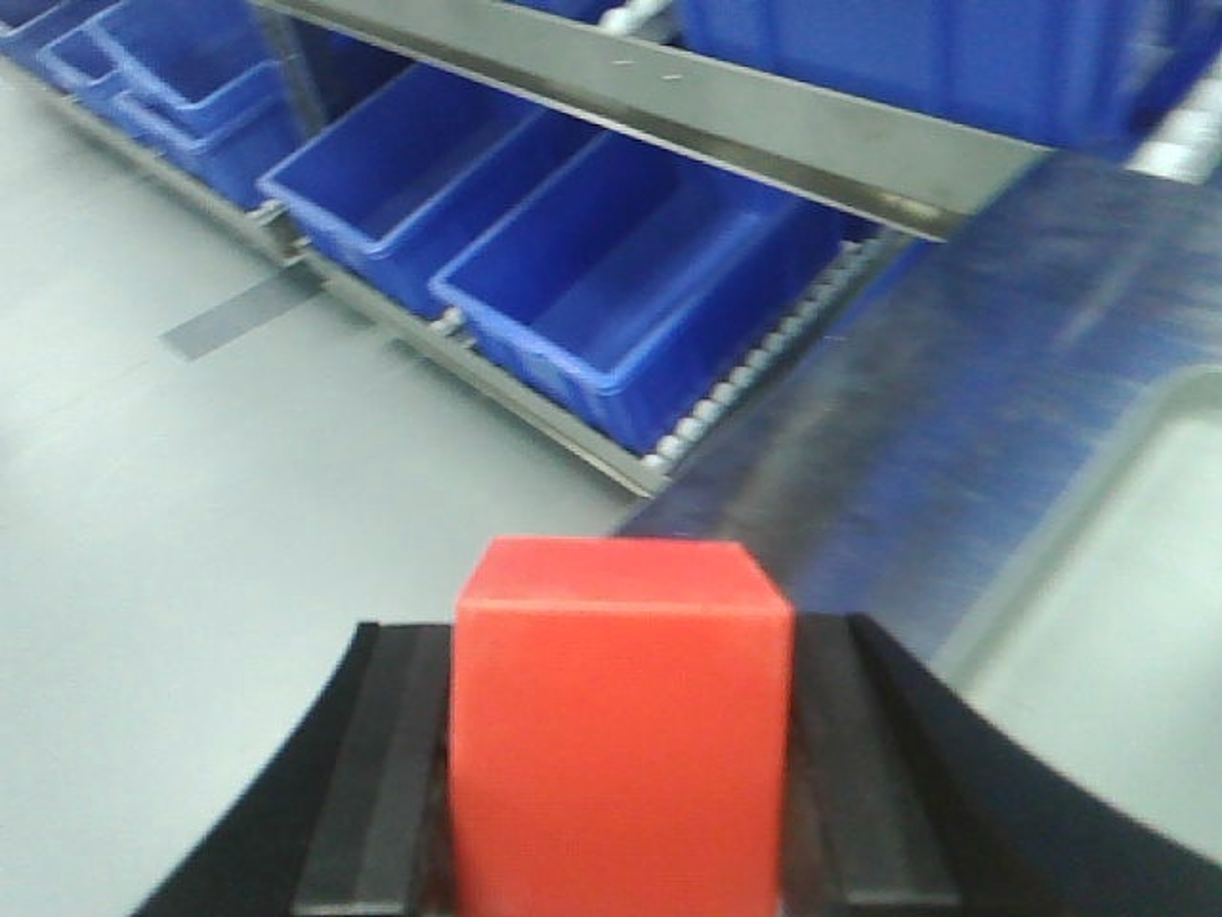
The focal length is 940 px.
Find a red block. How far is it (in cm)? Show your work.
Location: (623, 736)
Edges: (449, 725), (789, 732)
Size in the image = √((789 − 449)² + (732 − 725)²) = 340 px
Real size ≈ 3.5 cm
Depth = focal length × real size / size in the image = 940 × 3.5 / 340 = 9.7 cm
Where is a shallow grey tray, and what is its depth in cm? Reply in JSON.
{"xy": [1127, 574], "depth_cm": 37.1}
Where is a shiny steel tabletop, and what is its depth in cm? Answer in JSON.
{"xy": [955, 419], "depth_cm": 42.4}
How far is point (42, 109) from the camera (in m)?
2.695
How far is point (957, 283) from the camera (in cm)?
49.5
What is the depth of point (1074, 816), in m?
0.074
